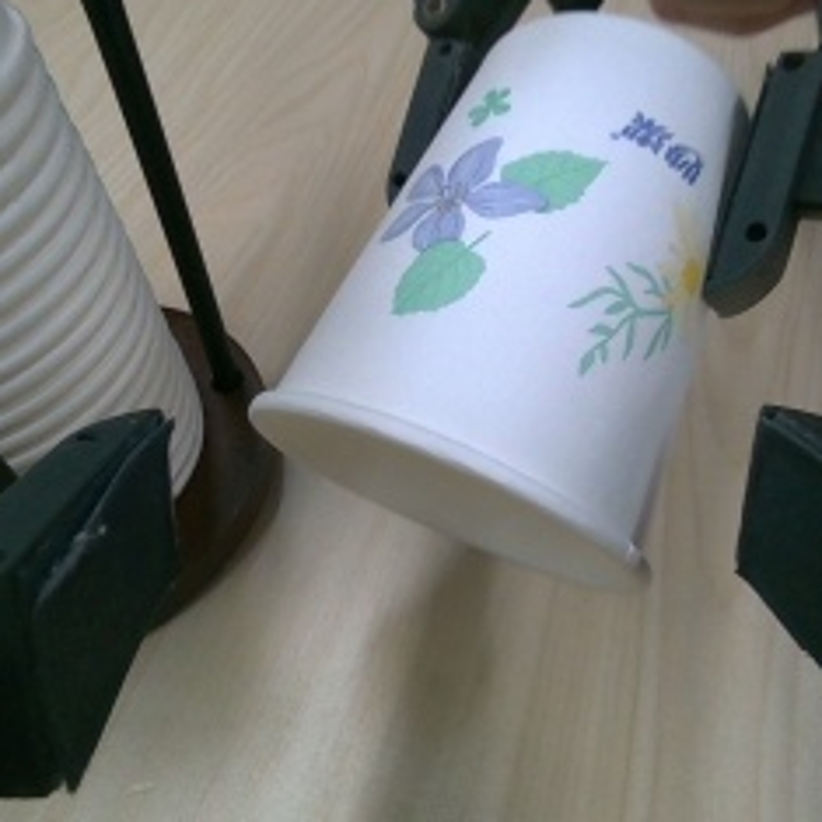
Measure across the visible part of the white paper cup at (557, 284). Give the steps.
Physical span ≈ 5.1 cm
Endpoints: (383, 226), (699, 331)
Apparent span = sqrt((699 - 383)^2 + (331 - 226)^2) = 333 px
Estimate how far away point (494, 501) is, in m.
0.10
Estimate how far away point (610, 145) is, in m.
0.11
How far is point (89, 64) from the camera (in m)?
0.36
